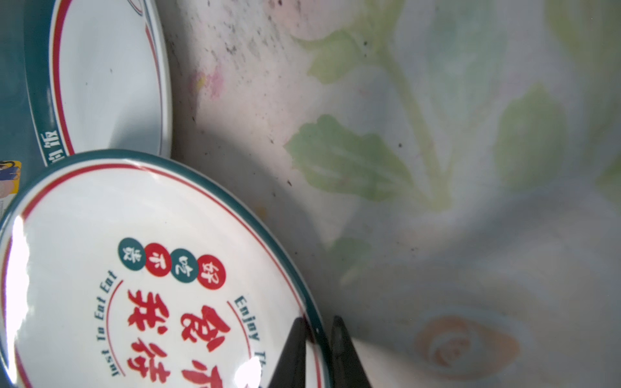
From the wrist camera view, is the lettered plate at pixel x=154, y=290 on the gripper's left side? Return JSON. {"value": true}
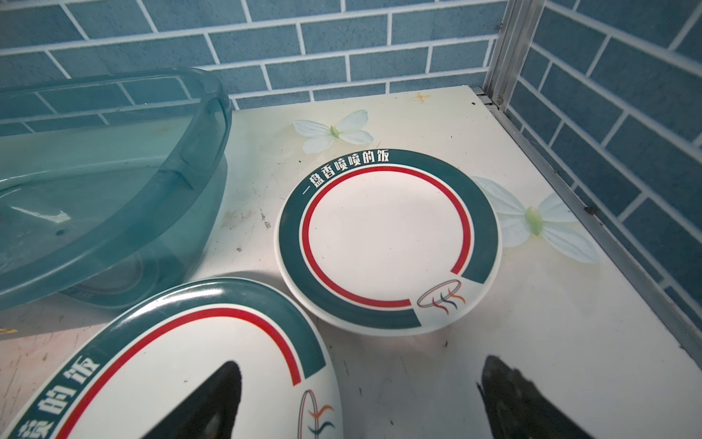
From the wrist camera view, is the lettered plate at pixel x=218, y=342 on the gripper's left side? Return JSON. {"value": true}
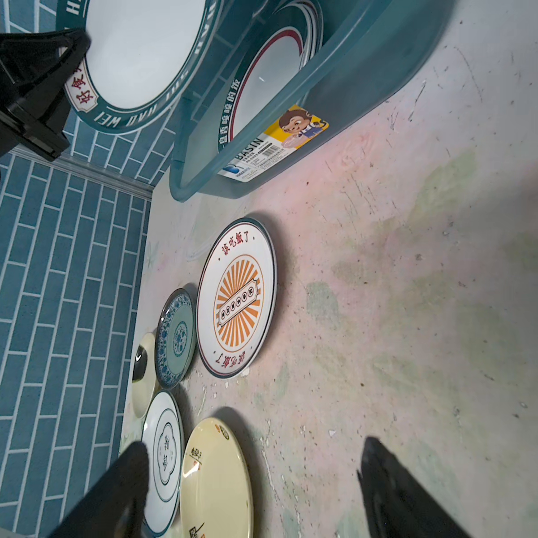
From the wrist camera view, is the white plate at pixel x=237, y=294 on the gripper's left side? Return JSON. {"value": true}
